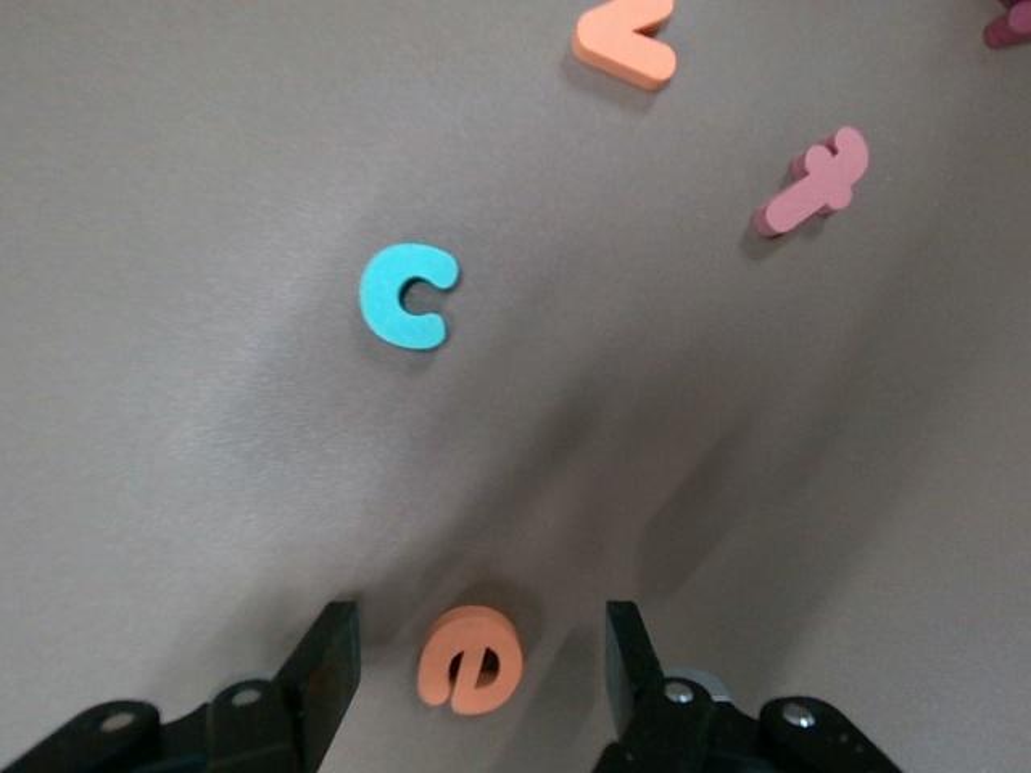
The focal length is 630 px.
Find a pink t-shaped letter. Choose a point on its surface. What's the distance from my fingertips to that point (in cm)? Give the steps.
Where the fingertips would meet: at (481, 629), depth ≈ 16.4 cm
Pink t-shaped letter: at (814, 182), depth ≈ 15.6 cm
Forward = object depth - fingertip depth = 15.6 - 16.4 = -0.8 cm
Right of the fingertips ≈ 8.4 cm
Down from the fingertips ≈ -11.5 cm
Distance = √(forward² + right² + down²) = √((-0.8)² + 8.4² + (-11.5)²) = 14.3 cm
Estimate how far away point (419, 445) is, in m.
0.15
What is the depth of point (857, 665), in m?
0.17
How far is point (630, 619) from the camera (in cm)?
14.5
